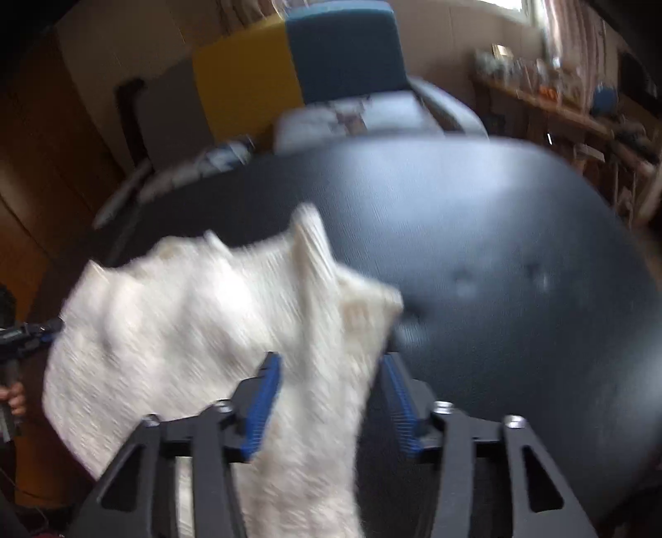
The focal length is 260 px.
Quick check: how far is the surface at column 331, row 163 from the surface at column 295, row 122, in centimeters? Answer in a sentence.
The surface at column 331, row 163 and the surface at column 295, row 122 are 47.4 cm apart.
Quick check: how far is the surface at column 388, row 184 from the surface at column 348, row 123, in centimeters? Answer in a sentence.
The surface at column 388, row 184 and the surface at column 348, row 123 are 46.8 cm apart.
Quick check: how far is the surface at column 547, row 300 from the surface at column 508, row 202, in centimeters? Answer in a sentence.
The surface at column 547, row 300 and the surface at column 508, row 202 are 13.6 cm apart.
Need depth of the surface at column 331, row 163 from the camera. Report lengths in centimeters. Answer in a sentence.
The camera is separated from the surface at column 331, row 163 by 34.7 cm.
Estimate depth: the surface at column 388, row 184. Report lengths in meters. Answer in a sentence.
The z-distance from the camera to the surface at column 388, row 184 is 0.292 m.
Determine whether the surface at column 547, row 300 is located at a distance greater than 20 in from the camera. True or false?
false
